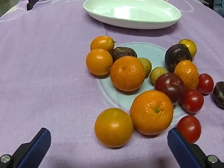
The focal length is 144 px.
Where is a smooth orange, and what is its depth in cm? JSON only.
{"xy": [113, 127], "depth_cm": 12.0}
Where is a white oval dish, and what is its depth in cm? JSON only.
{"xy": [132, 10], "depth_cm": 35.3}
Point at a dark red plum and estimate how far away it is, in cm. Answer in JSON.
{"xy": [169, 86], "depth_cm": 14.7}
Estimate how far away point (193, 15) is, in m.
0.358
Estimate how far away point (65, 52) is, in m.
0.235
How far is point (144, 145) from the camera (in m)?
0.137
